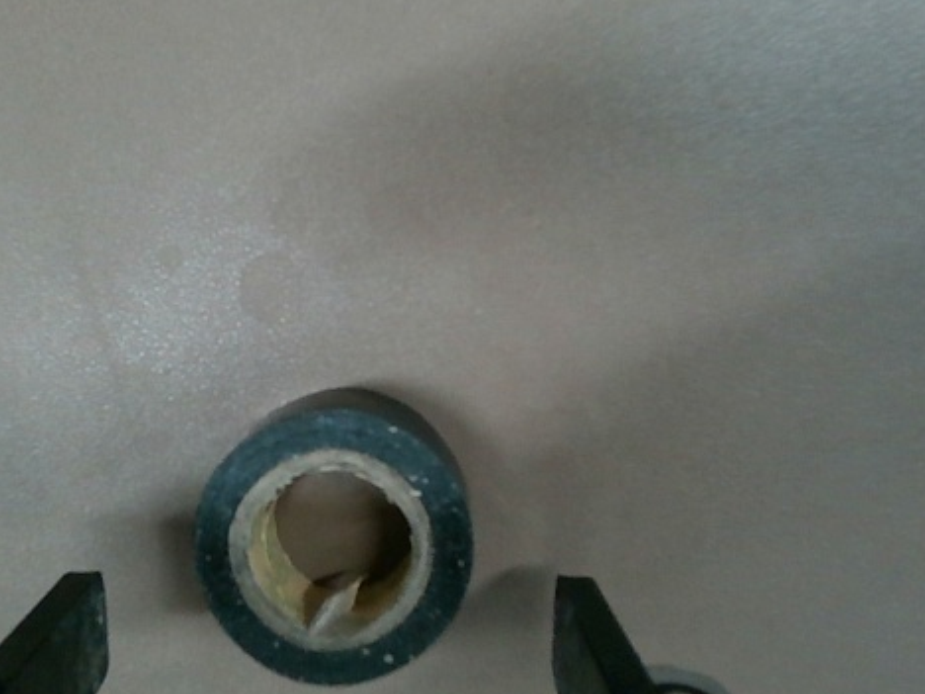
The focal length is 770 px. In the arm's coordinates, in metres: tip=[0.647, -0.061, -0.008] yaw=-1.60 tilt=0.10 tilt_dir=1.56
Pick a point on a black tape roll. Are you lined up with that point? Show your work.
Black tape roll: at (335, 534)
Going straight down, the gripper lands at: (329, 626)
Error right in the image ~ 0.003 m
Error up in the image ~ 0.023 m
Image right, in the arm's axes = (cos(yaw), sin(yaw)) = (cos(-1.60), sin(-1.60)) = (-0.029, -1.000)
Image up, in the arm's axes = (-sin(yaw), cos(yaw)) = (1.000, -0.029)
Move = error right * image right + error up * image up = 0.003 * (-0.029, -1.000) + 0.023 * (1.000, -0.029) = (0.023, -0.004) m
New position = tip + move = (0.647, -0.061) + (0.023, -0.004) = (0.670, -0.065) m
Length of the move = sqrt(0.023**2 + (-0.004)**2) = 0.023 m
Lined up (within 0.02 m)? 0.023 >= 0.02, so no
